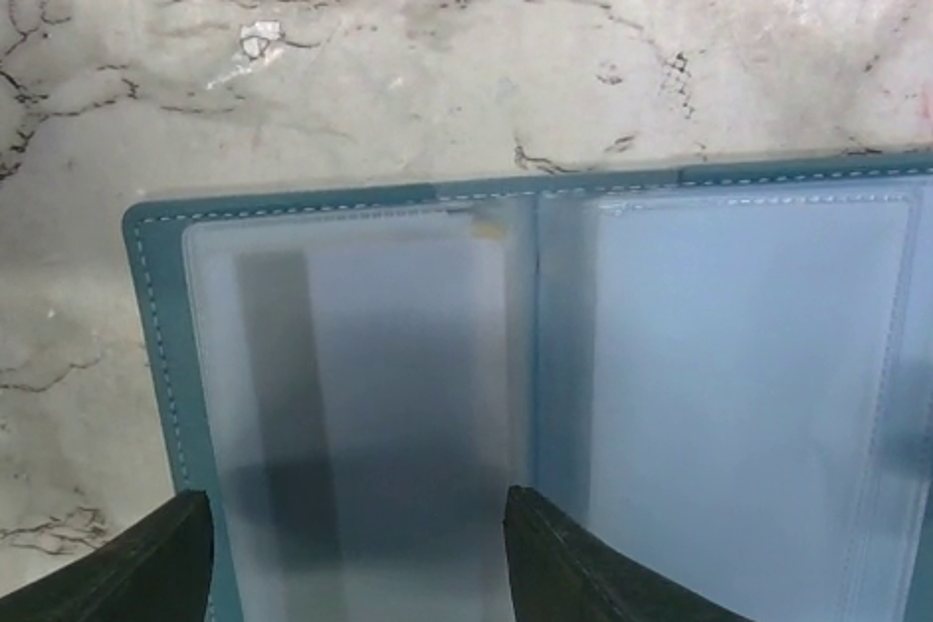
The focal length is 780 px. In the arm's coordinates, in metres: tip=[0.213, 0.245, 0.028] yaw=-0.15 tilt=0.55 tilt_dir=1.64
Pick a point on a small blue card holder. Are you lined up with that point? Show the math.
Small blue card holder: pixel (741, 363)
Spot straight below the gripper: (365, 483)
Gap right in the picture ≈ 0.073 m
Gap up in the picture ≈ 0.027 m
Picture right, in the arm's axes = (cos(yaw), sin(yaw)) = (cos(-0.15), sin(-0.15)) = (0.989, -0.149)
Picture up, in the arm's axes = (-sin(yaw), cos(yaw)) = (0.149, 0.989)
Move = gap right × picture right + gap up × picture up = 0.073 × (0.989, -0.149) + 0.027 × (0.149, 0.989) = (0.076, 0.016) m
Target = tip + move = (0.213, 0.245) + (0.076, 0.016) = (0.289, 0.261) m
Length of the move = √(0.076² + 0.016²) = 0.078 m
Lined up (within 0.02 m)? 0.078 ≥ 0.02, so no
